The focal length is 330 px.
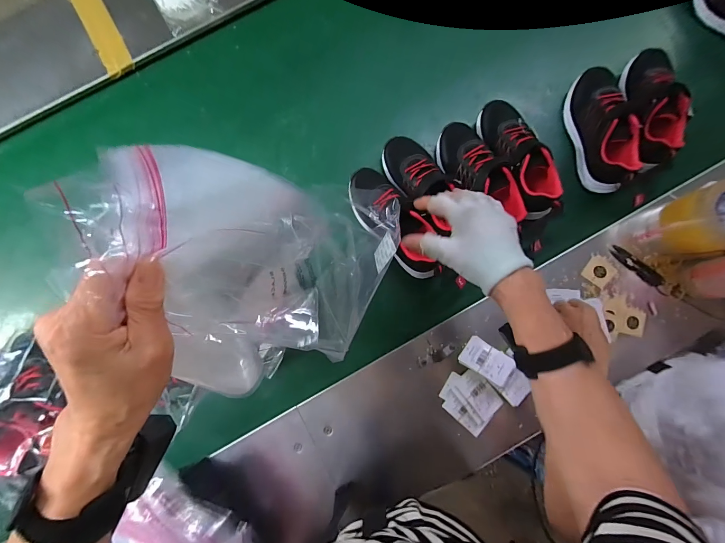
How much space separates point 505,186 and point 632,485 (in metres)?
0.457

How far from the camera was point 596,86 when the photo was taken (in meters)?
0.604

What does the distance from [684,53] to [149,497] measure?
127.2 centimetres

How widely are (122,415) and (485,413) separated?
21.01 inches

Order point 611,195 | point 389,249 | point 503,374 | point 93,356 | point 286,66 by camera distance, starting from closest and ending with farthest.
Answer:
1. point 93,356
2. point 389,249
3. point 503,374
4. point 611,195
5. point 286,66

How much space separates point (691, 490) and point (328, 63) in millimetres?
887

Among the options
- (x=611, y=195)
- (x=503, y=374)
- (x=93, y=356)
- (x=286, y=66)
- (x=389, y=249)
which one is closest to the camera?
(x=93, y=356)

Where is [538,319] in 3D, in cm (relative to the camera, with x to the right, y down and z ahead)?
(17.3, 4.8, 32.1)

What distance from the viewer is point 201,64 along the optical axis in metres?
0.693

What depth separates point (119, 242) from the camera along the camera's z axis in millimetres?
192

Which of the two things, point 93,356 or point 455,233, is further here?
point 455,233

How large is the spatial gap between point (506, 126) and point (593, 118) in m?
0.148

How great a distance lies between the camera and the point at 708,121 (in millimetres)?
640

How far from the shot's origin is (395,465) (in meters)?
0.628

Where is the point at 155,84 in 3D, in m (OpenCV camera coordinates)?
(-0.437, -0.396, 0.690)

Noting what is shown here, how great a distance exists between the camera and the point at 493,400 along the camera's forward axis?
0.570 m

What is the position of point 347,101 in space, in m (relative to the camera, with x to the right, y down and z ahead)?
(-0.031, -0.355, 0.681)

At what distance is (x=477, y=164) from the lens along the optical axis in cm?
57.9

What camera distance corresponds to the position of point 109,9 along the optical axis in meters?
0.681

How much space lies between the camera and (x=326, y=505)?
58.0 centimetres

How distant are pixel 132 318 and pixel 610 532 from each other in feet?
1.172

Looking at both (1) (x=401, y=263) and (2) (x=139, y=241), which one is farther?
(1) (x=401, y=263)

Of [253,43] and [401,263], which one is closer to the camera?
[401,263]
